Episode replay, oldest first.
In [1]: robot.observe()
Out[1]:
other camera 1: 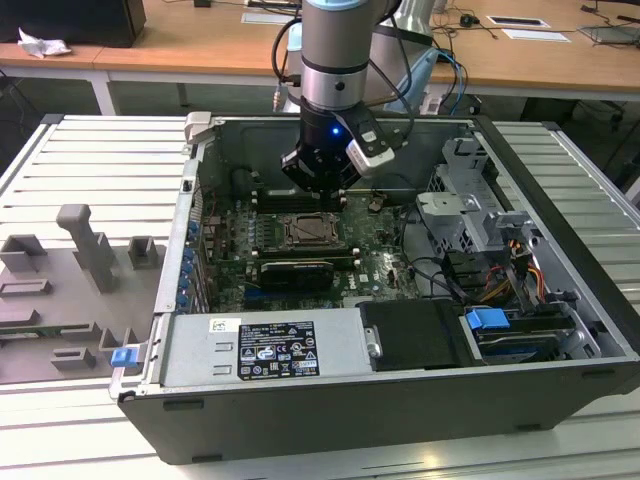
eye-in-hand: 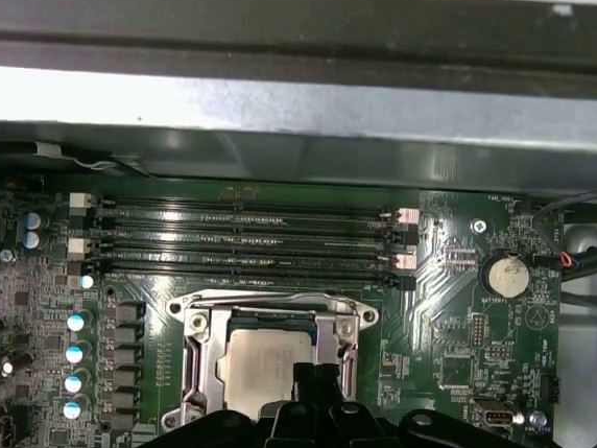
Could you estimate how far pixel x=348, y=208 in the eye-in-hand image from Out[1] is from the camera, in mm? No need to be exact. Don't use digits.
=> two hundred millimetres
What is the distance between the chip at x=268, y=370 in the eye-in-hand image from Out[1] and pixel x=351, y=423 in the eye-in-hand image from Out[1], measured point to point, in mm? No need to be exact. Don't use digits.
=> ninety-two millimetres
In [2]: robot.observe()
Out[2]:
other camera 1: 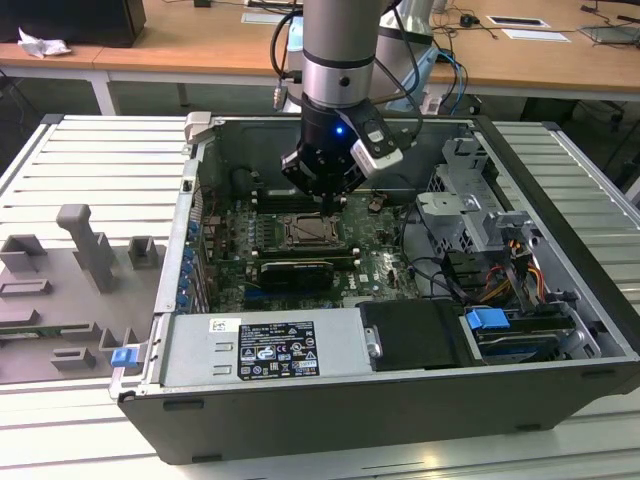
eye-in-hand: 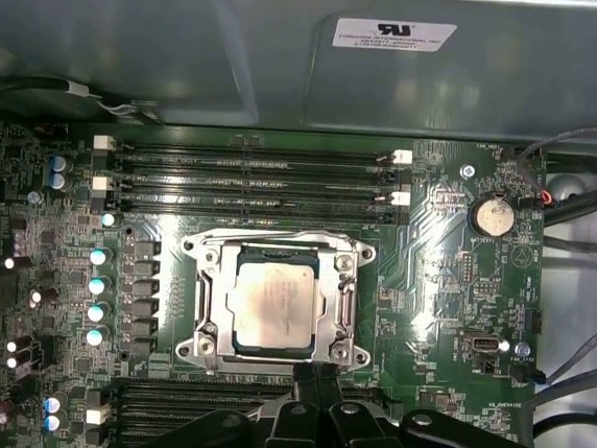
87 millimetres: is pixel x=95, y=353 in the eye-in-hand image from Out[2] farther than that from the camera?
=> yes
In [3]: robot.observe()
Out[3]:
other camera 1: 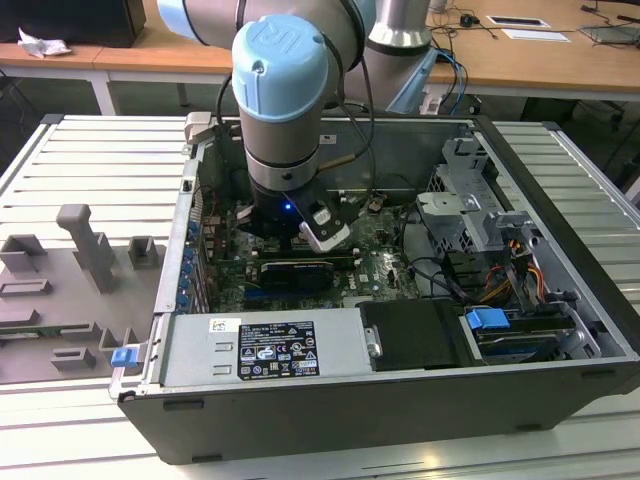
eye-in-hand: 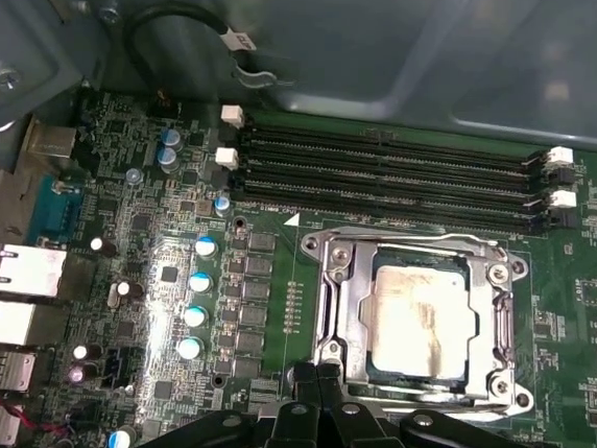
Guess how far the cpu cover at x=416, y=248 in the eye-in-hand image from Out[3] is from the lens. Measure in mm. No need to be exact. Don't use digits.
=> one hundred eighty-two millimetres
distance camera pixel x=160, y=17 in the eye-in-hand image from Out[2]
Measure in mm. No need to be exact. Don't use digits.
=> one hundred six millimetres
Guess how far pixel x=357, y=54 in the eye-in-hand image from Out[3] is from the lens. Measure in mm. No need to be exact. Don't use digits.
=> one hundred sixty-two millimetres
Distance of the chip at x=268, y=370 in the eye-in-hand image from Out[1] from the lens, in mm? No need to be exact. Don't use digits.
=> one hundred ninety-four millimetres
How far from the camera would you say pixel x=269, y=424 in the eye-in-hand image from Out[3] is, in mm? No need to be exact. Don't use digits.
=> one hundred eleven millimetres
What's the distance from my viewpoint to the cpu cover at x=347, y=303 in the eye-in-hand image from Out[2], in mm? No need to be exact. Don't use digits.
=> two hundred fifteen millimetres
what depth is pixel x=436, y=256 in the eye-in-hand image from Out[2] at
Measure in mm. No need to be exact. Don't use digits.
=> two hundred twenty-three millimetres
